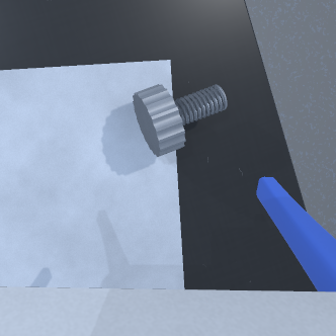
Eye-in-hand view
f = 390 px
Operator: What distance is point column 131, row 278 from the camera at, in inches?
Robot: Approximately 12.3 inches
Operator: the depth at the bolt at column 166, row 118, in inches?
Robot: Approximately 10.1 inches
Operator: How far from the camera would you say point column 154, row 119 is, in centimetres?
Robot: Approximately 25.3 centimetres
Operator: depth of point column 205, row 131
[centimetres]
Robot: Approximately 31.5 centimetres
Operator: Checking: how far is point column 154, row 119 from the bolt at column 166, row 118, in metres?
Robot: Approximately 0.008 metres
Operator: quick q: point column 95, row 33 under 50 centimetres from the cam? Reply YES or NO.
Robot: YES
